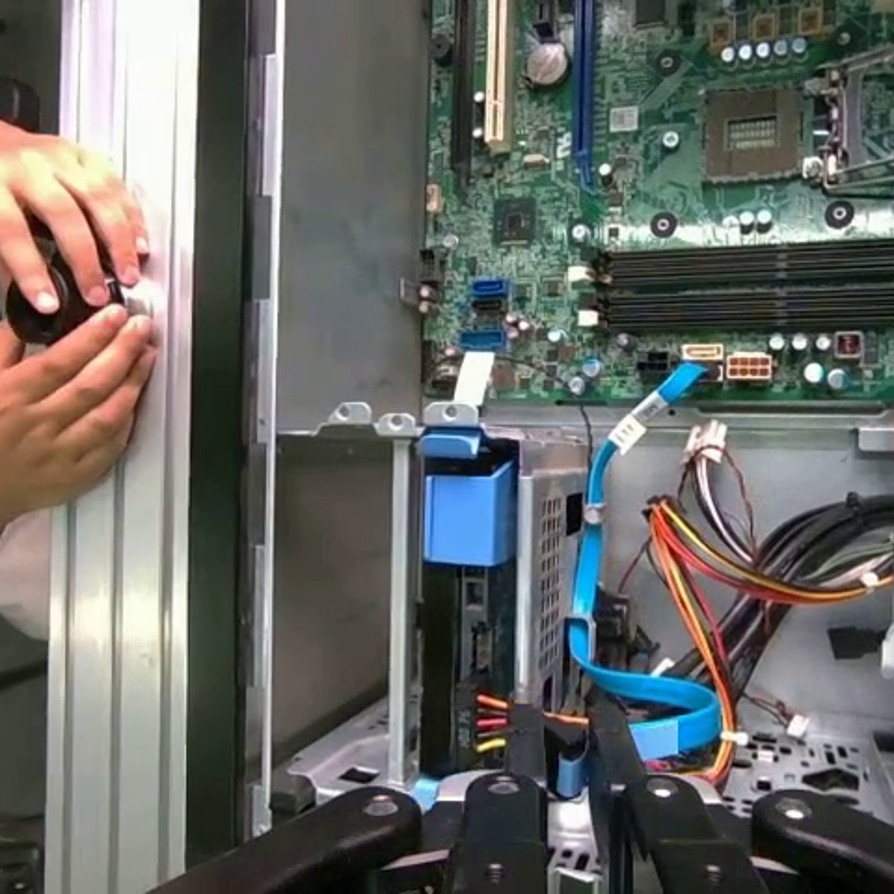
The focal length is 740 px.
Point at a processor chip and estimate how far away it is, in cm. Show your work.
Location: (751, 129)
Edges: (706, 135), (799, 135)
Size in the image = 799 - 706 = 93 px
Actual size ~ 4.0 cm
Depth = focal length * actual size / size in the image = 740 * 4.0 / 93 = 31.8 cm
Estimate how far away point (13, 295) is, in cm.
42.2
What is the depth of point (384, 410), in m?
0.349
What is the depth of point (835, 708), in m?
0.332
